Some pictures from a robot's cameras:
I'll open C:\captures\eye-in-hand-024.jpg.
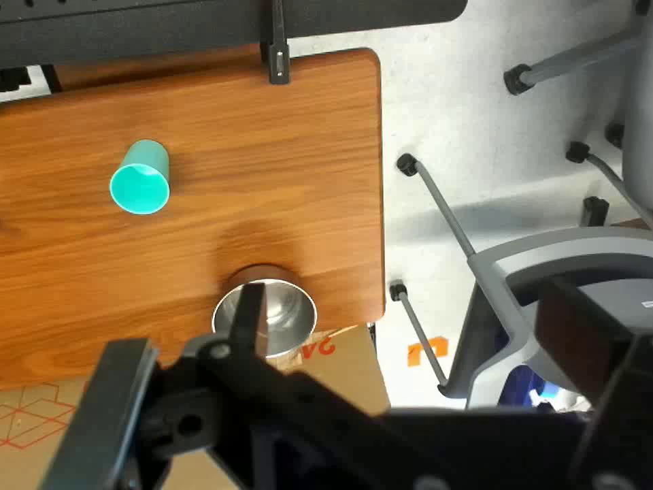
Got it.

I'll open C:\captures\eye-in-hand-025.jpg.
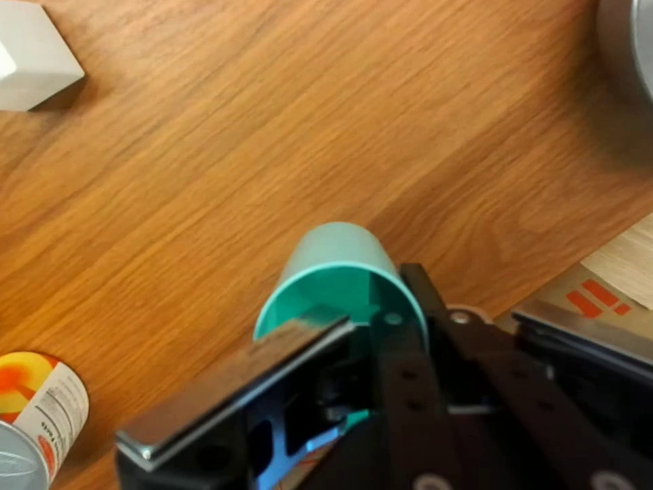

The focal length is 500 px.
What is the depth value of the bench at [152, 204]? 24.8 centimetres.
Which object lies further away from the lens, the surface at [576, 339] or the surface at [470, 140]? The surface at [470, 140].
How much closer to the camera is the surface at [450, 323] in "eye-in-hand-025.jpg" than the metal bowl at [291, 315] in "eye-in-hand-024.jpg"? 47.6 centimetres.
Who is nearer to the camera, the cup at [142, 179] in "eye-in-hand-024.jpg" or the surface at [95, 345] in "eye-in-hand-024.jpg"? The cup at [142, 179] in "eye-in-hand-024.jpg".
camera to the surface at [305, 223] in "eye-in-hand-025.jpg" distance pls 25.7 centimetres.
